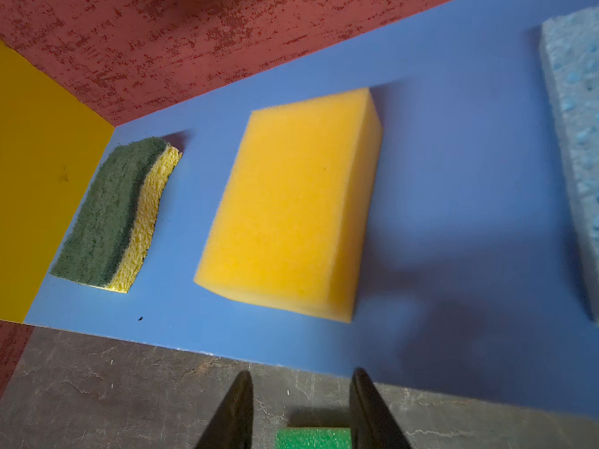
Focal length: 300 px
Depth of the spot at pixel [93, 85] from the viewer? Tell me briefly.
The distance from the camera to the spot at pixel [93, 85] is 53.5cm.
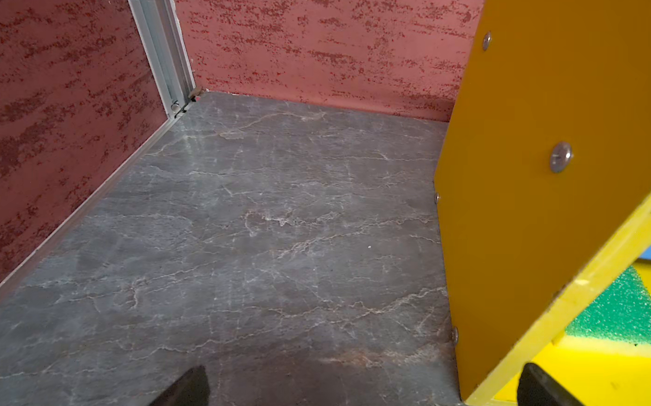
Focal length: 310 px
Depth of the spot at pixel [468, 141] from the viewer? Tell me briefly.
The distance from the camera to the spot at pixel [468, 141] is 21.8cm.
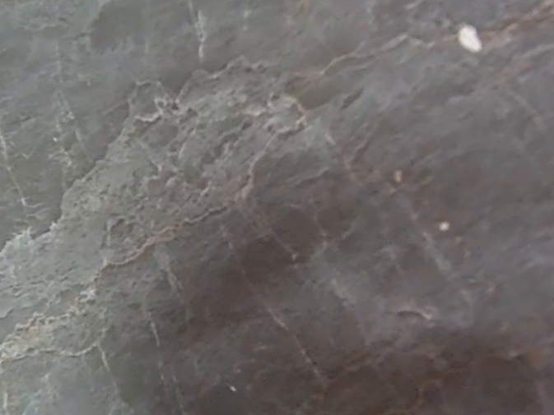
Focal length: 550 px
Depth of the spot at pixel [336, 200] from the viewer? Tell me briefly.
The distance from the camera to the spot at pixel [336, 200] is 13.2cm.
